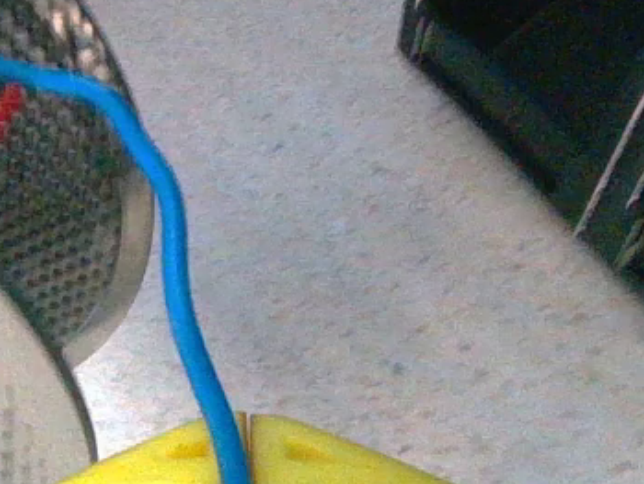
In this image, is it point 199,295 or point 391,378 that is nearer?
point 391,378

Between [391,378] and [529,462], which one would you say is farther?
[391,378]

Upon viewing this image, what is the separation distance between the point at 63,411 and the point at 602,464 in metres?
0.184

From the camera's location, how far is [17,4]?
12.2 centimetres

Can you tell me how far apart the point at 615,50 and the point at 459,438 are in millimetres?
160

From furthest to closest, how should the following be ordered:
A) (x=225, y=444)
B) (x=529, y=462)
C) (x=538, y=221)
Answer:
(x=538, y=221), (x=529, y=462), (x=225, y=444)

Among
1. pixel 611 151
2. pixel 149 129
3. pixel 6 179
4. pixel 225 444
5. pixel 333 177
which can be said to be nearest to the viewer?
pixel 225 444

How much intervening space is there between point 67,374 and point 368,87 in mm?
273

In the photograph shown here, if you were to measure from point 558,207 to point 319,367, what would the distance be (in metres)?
0.115

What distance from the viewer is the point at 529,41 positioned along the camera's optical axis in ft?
1.017

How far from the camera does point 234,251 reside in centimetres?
34.9

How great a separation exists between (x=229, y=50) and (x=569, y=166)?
0.811ft

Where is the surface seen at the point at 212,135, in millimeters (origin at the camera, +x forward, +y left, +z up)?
(394, 61, 59)

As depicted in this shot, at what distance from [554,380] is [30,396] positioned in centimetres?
19.3

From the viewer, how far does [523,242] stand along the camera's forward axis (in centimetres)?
27.8

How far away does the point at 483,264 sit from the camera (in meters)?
0.282

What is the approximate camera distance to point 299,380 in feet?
0.989

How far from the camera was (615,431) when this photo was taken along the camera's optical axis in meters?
0.237

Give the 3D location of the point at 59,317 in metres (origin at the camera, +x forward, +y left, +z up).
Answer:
(0.177, 0.066, -0.019)

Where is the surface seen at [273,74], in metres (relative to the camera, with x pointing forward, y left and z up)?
(0.391, 0.027, 0.092)

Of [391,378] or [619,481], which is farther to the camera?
[391,378]

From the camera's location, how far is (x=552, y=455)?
24.3 cm

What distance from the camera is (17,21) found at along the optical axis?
124mm
